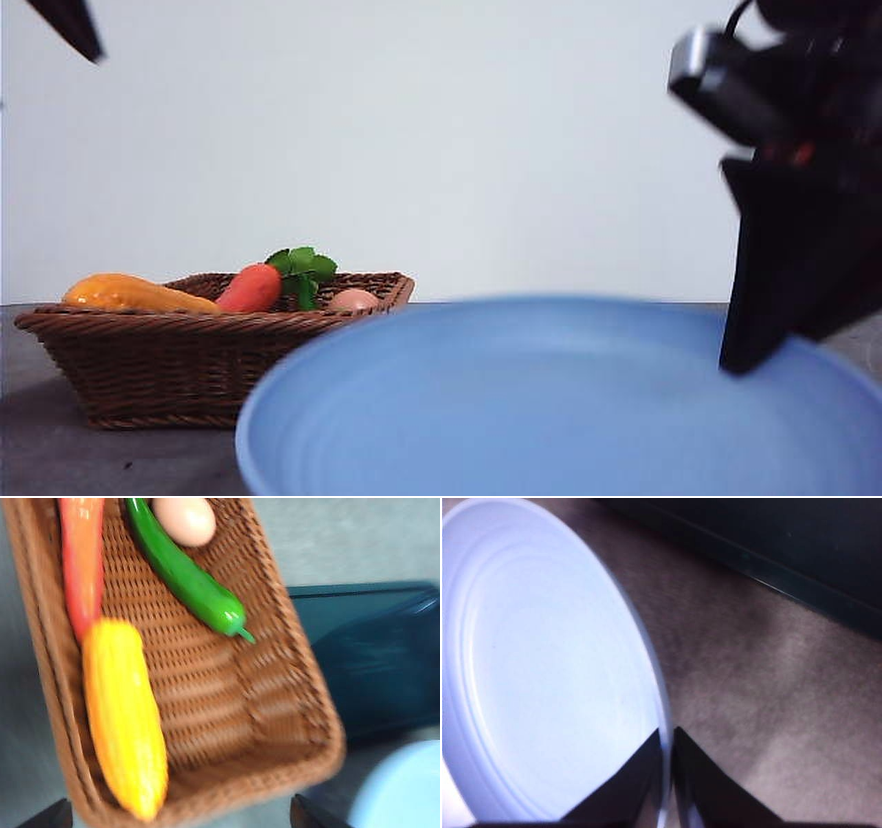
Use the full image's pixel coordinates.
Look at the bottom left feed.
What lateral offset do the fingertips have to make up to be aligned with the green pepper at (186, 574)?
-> 0.2 centimetres right
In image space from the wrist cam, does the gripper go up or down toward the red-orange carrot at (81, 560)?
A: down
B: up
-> B
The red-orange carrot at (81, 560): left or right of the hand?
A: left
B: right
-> A
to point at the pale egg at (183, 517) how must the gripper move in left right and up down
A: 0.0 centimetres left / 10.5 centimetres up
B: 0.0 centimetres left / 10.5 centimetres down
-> A
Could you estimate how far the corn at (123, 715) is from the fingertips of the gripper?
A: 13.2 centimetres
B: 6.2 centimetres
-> A
